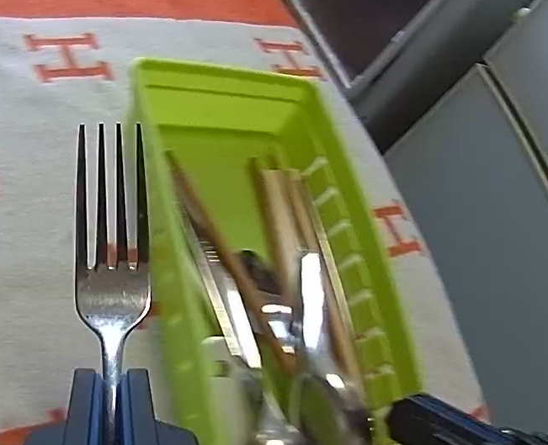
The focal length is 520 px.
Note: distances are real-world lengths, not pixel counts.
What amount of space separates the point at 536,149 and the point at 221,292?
0.528 meters

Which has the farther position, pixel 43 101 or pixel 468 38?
pixel 468 38

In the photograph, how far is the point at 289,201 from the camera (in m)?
0.303

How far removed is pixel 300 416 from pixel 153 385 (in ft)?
0.228

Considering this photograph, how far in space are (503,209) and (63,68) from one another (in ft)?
1.880

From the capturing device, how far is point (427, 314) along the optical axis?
1.099ft

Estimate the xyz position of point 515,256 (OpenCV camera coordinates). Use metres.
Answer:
(0.326, 0.039, 0.634)

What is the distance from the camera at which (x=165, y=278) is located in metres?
0.225

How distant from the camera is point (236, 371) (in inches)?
8.10

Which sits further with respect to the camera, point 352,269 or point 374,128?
point 374,128

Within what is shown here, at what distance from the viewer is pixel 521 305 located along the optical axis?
62.9 cm

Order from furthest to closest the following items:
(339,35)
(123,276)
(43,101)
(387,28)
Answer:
(339,35) → (387,28) → (43,101) → (123,276)

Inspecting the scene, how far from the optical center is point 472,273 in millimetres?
694

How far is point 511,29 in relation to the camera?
601 mm

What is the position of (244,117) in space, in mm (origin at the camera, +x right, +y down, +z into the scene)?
(-16, -63, 310)

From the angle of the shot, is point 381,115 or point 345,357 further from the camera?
point 381,115

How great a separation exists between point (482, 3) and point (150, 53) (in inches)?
21.01

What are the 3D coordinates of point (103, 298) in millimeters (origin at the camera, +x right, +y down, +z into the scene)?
(-44, 20, 128)

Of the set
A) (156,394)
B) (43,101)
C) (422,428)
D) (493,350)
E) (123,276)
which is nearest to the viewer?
(123,276)

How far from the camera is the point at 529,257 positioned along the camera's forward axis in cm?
61.6

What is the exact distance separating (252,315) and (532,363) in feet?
1.756

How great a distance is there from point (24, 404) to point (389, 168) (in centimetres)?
70.2

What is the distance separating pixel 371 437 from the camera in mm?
226
